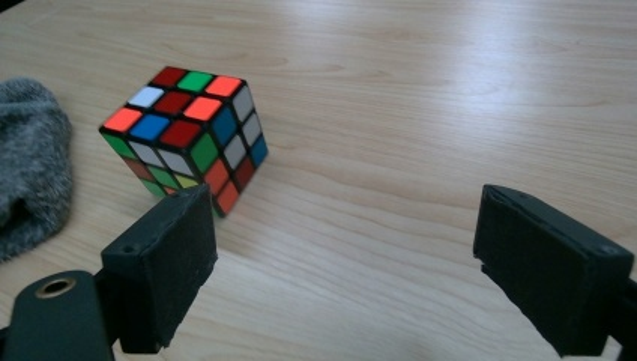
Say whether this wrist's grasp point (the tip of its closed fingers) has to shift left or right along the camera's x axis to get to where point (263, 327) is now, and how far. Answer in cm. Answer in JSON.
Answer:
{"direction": "left", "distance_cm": 3.3}

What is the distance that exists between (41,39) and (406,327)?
0.461m

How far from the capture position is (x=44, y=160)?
205mm

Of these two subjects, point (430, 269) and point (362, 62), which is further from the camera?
point (362, 62)

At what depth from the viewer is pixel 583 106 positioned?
0.212m

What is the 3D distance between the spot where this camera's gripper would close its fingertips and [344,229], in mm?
64

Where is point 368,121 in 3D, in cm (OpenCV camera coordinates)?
(3.5, -4.1, 22.3)

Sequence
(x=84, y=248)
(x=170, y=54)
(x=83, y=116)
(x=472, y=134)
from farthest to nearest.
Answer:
(x=170, y=54) → (x=83, y=116) → (x=472, y=134) → (x=84, y=248)

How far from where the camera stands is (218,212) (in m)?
0.182

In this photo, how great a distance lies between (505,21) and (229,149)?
27.0cm

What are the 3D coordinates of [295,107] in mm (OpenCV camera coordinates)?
(-16, -54, 240)

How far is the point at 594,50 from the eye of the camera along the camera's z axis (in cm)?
24.7

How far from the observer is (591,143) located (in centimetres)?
19.3

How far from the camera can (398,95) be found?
0.778 ft

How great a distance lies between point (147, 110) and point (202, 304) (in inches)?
3.91

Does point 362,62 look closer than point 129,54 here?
Yes

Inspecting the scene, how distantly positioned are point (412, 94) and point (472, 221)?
109mm

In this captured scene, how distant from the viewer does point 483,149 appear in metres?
0.198

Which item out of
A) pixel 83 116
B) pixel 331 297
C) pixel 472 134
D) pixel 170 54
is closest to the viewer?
pixel 331 297

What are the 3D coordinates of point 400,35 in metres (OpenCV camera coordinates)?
(0.074, -0.129, 0.288)

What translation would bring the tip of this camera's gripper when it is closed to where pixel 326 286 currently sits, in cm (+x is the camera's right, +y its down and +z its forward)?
(-0.4, 4.2, 4.4)

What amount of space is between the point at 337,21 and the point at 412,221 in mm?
227

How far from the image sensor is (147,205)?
0.650ft

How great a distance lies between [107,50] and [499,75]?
361mm

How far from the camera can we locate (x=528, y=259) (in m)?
0.074

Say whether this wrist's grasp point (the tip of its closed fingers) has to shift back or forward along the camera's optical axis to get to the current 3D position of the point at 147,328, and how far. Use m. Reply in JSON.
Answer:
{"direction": "back", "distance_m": 0.048}

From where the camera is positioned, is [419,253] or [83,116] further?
[83,116]
